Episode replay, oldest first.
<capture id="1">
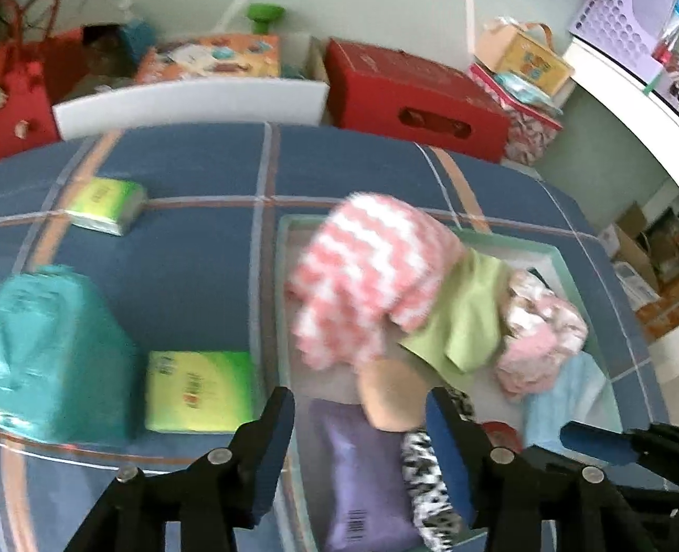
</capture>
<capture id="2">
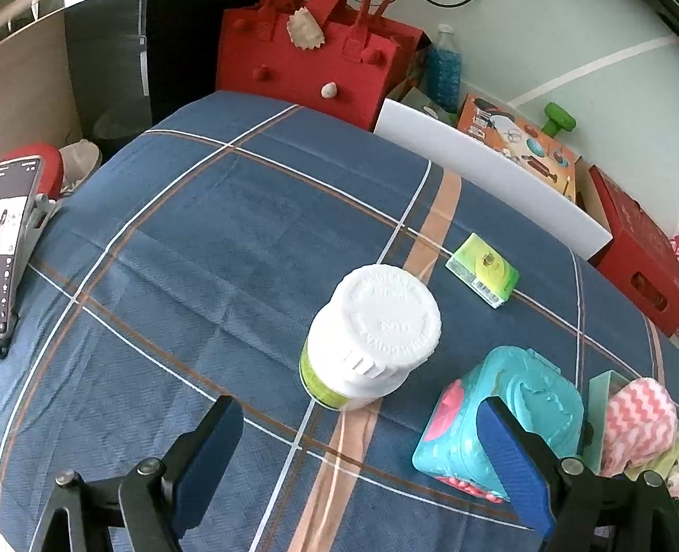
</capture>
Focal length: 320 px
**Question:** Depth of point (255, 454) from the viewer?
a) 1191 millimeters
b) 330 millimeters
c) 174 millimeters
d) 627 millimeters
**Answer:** c

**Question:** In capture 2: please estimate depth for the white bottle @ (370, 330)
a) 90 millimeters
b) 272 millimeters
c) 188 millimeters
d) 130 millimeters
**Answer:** d

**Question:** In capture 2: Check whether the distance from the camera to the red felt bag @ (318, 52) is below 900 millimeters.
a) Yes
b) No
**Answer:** a

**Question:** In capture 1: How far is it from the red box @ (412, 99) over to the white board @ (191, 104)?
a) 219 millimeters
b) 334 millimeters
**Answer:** b

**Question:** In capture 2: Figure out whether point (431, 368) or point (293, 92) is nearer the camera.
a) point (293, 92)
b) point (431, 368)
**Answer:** b

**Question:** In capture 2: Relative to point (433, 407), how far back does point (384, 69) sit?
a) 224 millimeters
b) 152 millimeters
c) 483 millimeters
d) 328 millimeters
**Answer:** b

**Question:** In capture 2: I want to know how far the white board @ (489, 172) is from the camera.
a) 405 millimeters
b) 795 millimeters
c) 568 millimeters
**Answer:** a

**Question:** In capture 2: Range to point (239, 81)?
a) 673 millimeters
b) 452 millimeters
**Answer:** b

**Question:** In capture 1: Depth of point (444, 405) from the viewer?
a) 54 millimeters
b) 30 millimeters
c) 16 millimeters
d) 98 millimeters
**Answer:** d

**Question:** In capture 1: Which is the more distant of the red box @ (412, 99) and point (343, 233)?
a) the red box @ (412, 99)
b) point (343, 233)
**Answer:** a

